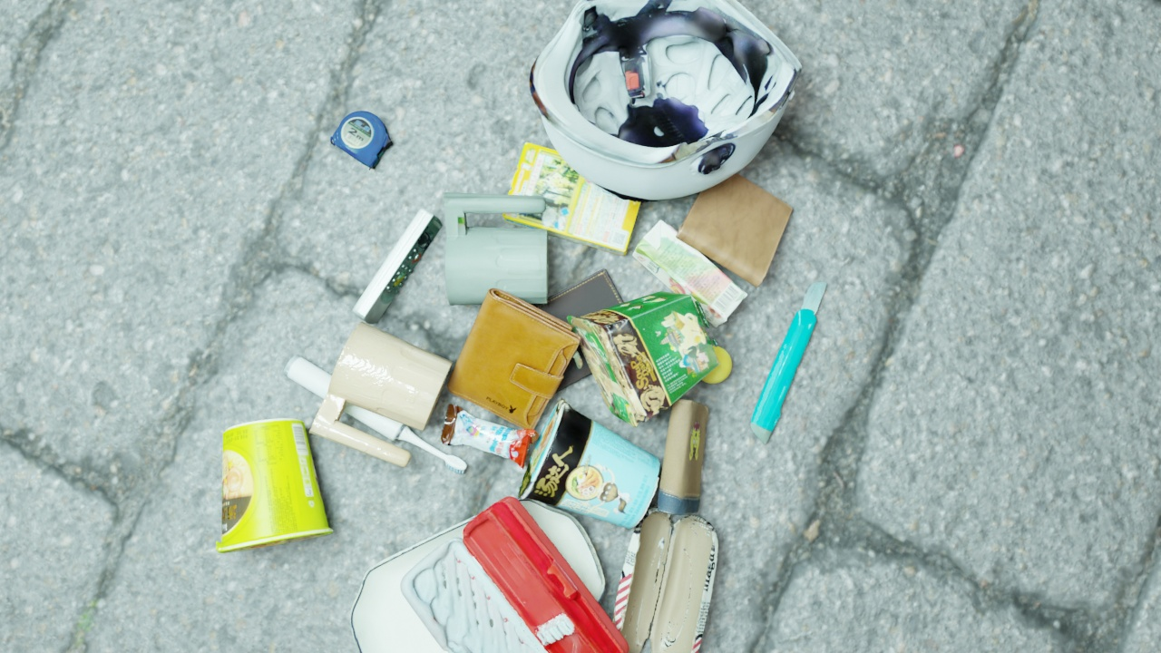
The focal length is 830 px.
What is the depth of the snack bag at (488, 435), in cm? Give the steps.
Opposite edges: (444, 422), (528, 448)
Physical size ≈ 9.4 cm
Apparent size = √((528 − 444)² + (448 − 422)²) = 88 px
Distance = focal length × physical size ÷ apparent size = 830 × 9.4 ÷ 88 = 88.7 cm
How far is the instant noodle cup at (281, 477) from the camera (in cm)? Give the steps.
Opposite edges: (271, 419), (271, 543)
Physical size ≈ 12.7 cm
Apparent size = 543 − 419 = 124 px
Distance = focal length × physical size ÷ apparent size = 830 × 12.7 ÷ 124 = 85.0 cm
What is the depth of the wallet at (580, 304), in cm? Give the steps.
Opposite edges: (605, 270), (559, 389)
Physical size ≈ 13.8 cm
Apparent size = √((605 − 559)² + (389 − 270)²) = 128 px
Distance = focal length × physical size ÷ apparent size = 830 × 13.8 ÷ 128 = 89.5 cm
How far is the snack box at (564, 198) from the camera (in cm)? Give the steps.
Opposite edges: (512, 179), (637, 216)
Physical size ≈ 14.1 cm
Apparent size = √((637 − 512)² + (216 − 179)²) = 130 px
Distance = focal length × physical size ÷ apparent size = 830 × 14.1 ÷ 130 = 90.0 cm
